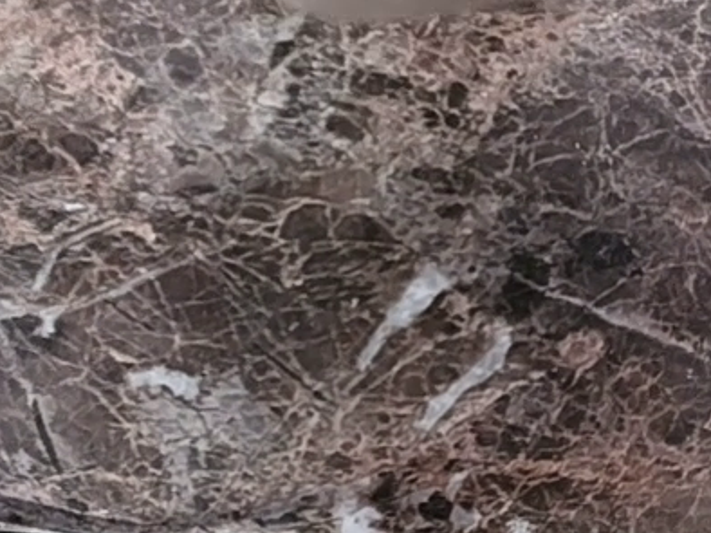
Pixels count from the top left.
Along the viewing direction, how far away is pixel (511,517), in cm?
10.4 cm.
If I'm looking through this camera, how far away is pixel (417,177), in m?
0.116 m.
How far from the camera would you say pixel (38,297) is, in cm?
12.4 cm.
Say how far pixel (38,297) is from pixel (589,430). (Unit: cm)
11.6 cm.
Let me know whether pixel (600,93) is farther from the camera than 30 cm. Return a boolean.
False
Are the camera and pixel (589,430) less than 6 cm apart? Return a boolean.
False
